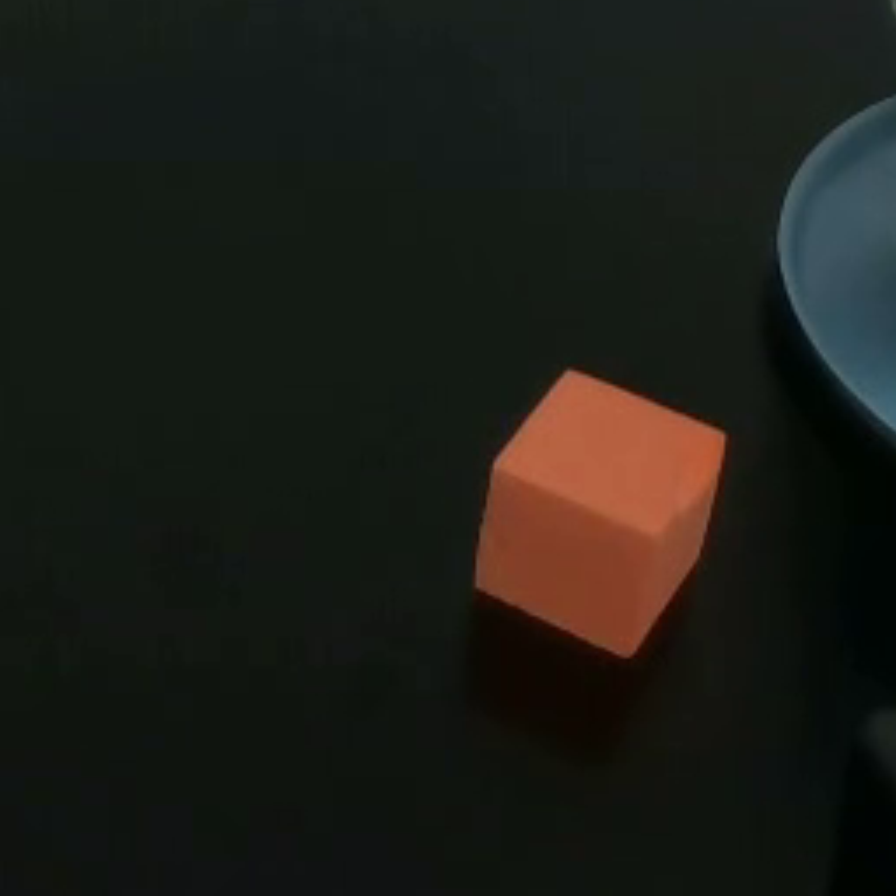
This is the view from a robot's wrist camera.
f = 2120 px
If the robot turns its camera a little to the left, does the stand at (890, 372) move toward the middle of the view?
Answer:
no
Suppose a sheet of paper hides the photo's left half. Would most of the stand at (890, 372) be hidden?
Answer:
no
